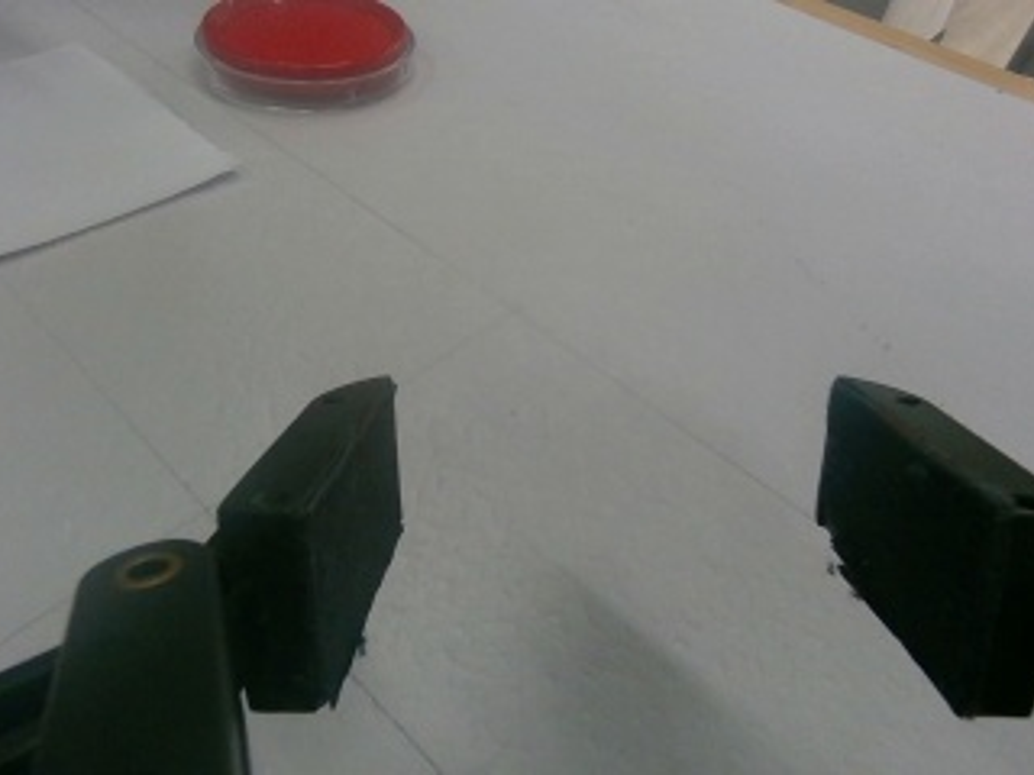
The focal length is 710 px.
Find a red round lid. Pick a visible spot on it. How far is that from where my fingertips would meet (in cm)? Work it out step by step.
Where the fingertips would meet: at (603, 427), depth ≈ 11.2 cm
Red round lid: at (279, 40), depth ≈ 25.8 cm
Ahead = object depth - fingertip depth = 25.8 - 11.2 = 14.6 cm
Right of the fingertips ≈ -10.8 cm
Down from the fingertips ≈ -13.5 cm
Distance = √(ahead² + right² + down²) = √(14.6² + (-10.8)² + (-13.5)²) = 22.6 cm
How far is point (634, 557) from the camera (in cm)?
14.7
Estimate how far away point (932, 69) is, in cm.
34.5
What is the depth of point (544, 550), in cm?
14.6
